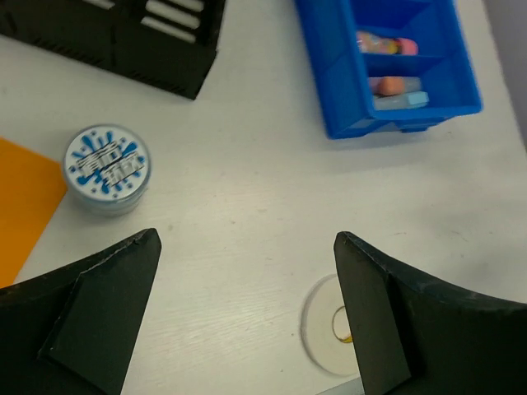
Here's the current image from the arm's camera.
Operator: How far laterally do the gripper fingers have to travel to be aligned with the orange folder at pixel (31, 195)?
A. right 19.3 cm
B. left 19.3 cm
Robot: B.
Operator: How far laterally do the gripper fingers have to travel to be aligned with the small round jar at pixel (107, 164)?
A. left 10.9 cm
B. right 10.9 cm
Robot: A.
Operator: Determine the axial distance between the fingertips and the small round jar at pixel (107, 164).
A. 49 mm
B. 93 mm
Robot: B.
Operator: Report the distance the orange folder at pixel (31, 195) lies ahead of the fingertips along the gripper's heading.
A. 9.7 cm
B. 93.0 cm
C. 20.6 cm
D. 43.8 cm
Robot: A.
